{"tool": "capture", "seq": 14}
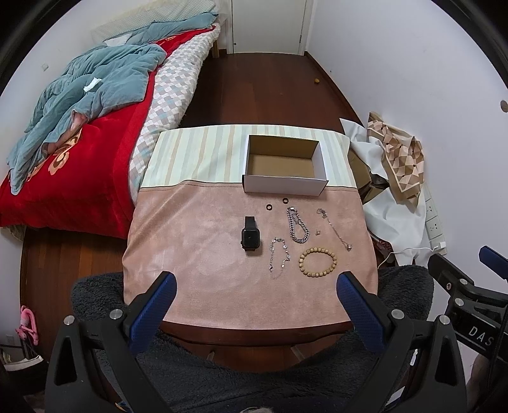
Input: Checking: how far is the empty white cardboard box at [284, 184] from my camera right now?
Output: ~16.1 in.
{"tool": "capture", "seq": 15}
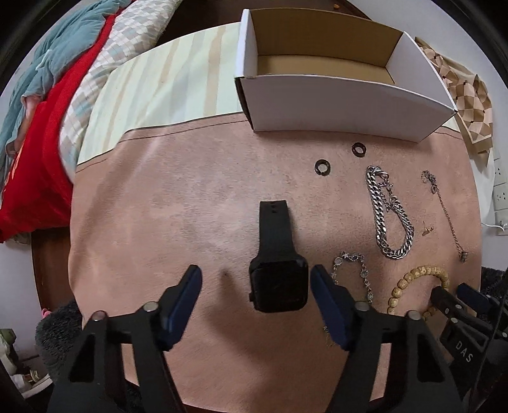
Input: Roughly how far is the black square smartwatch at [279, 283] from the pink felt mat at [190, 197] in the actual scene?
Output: ~4.2 in.
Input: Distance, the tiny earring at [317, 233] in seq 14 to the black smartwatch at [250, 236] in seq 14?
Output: ~6.1 in.
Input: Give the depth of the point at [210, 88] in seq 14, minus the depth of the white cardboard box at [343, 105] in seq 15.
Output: 49.1 in.
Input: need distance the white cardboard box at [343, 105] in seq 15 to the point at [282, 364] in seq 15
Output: ~8.7 in.
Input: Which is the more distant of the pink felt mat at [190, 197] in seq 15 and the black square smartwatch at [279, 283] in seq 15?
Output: The pink felt mat.
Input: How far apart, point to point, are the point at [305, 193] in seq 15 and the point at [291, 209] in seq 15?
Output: ~0.7 in.
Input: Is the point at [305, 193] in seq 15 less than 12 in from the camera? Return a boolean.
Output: True
